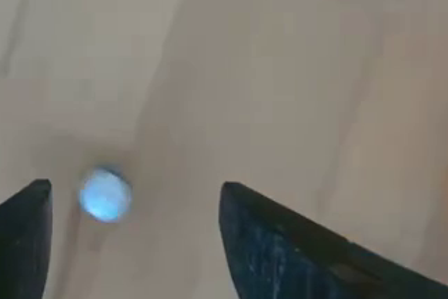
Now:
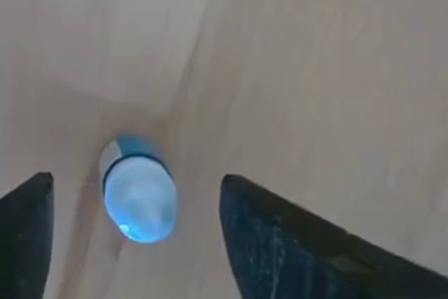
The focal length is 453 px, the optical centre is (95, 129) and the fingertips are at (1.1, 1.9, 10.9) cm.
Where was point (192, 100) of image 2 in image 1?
[145, 136]
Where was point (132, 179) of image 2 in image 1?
[105, 189]
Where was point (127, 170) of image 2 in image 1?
[101, 183]
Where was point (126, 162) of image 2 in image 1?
[100, 177]
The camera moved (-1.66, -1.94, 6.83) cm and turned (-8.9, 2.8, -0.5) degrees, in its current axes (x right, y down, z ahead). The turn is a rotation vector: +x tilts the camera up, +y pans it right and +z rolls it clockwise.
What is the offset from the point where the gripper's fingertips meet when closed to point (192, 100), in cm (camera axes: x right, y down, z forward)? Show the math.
Same point in image 1: (145, 136)
Lens distortion: small
Corrected for the turn = (145, 136) rotated by (8.9, -2.8, 0.5) degrees = (123, 66)
Shift in x = 123 - 192 = -69 px
Pixels from centre = 123 - 95 = 28 px
Depth = (focal length × move right - pixels from centre × move ahead) / shift = (453 × (-1.66) - 28 × 6.83) / (-69) = (-751.98 - 191.24) / (-69) = -943.22 / (-69) = 13.7 cm
Right of the camera = (x - centre x) × depth / focal length = (192 - 95) × 13.7 / 453 = 2.9 cm
Down from the camera = (y - centre y) × depth / focal length = (100 - 129) × 13.7 / 453 = -0.9 cm
Offset = (right, down, depth) - fingertips = (2.9, -0.9, 13.7) - (1.1, 1.9, 10.9) = (1.8, -2.8, 2.8) cm
Would closing now pinch that exact spot? no
